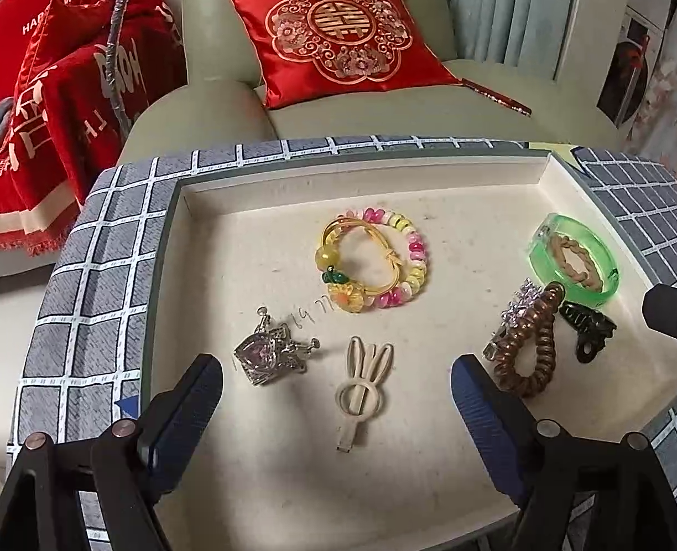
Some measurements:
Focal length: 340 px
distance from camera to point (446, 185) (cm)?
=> About 24.0cm
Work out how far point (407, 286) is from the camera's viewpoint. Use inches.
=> About 6.9in
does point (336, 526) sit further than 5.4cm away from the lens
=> Yes
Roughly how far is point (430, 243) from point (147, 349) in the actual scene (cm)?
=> About 16.7cm
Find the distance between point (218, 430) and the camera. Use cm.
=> About 13.4cm
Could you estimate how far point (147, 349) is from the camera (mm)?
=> About 125mm
